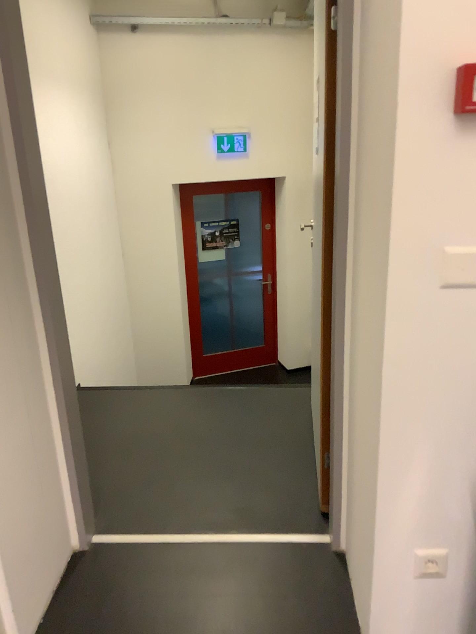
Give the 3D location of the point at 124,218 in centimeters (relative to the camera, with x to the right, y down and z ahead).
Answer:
(-101, -83, 471)

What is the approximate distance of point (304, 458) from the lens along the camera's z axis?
2.45 metres

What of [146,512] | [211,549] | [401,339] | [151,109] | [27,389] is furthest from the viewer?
[151,109]

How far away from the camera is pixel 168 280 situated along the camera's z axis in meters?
4.91

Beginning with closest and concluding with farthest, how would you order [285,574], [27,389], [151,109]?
[27,389] < [285,574] < [151,109]

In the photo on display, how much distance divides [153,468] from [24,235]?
4.28 ft

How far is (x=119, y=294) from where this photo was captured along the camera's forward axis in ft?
15.0

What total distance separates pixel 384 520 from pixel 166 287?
3831 millimetres

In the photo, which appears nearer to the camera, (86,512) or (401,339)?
(401,339)

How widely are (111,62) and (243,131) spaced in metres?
1.27

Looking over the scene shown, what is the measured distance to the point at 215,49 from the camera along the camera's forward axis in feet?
15.0

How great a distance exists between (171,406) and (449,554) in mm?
1886

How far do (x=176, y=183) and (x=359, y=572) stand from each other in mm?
3861

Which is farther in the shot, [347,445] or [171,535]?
[171,535]

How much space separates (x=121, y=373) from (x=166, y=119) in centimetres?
226

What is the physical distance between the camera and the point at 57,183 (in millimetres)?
3277

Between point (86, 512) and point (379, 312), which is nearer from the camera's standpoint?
point (379, 312)

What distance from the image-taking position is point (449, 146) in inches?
41.1

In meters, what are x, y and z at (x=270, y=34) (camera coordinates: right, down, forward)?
(0.30, -2.47, 4.70)

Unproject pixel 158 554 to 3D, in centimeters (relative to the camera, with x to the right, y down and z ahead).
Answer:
(-28, 89, 190)

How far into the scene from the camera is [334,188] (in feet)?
5.54

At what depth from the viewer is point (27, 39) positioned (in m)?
2.94

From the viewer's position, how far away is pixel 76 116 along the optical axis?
3.67 m
